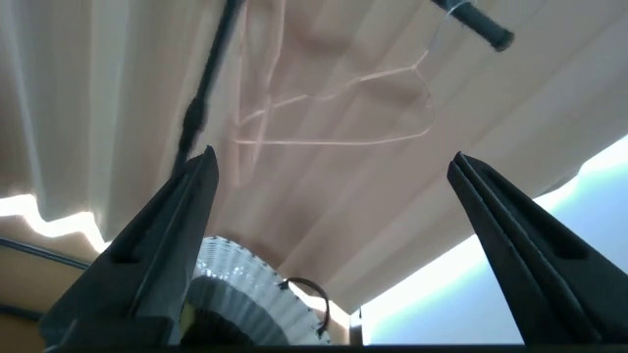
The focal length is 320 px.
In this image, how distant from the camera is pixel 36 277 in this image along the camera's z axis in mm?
882

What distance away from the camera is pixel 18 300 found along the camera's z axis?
32.95 inches

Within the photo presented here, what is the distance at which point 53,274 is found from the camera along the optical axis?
903mm

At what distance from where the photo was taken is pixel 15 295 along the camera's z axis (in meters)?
0.839

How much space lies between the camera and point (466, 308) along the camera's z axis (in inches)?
35.06

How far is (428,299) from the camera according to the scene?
101.1cm

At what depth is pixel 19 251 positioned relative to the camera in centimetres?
89.7

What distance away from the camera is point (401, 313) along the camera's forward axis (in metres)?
1.081

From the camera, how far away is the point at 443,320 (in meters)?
0.940
